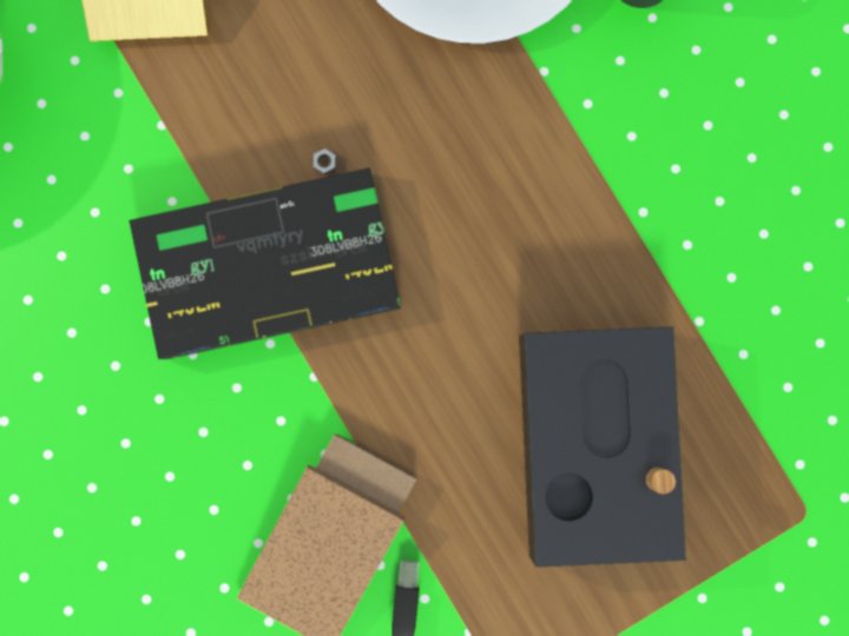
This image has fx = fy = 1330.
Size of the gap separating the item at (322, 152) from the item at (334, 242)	0.6cm
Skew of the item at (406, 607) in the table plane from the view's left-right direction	84°
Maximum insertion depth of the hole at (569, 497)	1.7cm
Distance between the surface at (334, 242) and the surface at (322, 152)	6.0cm
